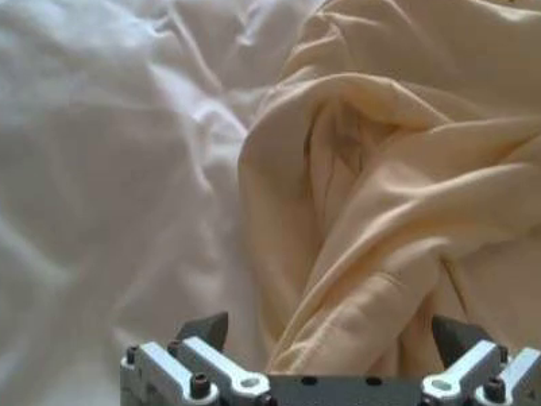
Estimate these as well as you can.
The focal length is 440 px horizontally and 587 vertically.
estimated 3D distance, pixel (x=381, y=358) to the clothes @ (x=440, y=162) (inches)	5
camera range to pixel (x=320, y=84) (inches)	12
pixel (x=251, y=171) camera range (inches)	12
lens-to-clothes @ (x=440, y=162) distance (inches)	12
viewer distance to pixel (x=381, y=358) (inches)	9
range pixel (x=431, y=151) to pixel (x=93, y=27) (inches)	11
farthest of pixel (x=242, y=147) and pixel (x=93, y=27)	pixel (x=93, y=27)
